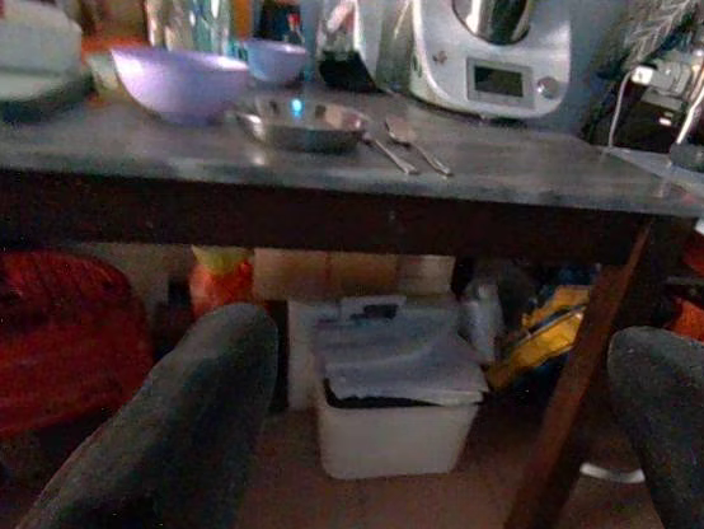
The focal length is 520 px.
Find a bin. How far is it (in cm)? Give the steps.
Pixel: (394, 413)
Endpoints: (318, 434), (463, 447)
Size in pixels = √((463 − 318)² + (447 − 434)²) = 146 px
Actual size ≈ 30.8 cm
Depth = focal length × actual size / size in pixels = 520 × 30.8 / 146 = 109.7 cm
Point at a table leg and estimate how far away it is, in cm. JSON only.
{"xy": [580, 394], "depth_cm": 78.6}
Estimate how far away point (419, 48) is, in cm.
88.1
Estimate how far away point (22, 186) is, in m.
0.46
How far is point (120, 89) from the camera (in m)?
0.63
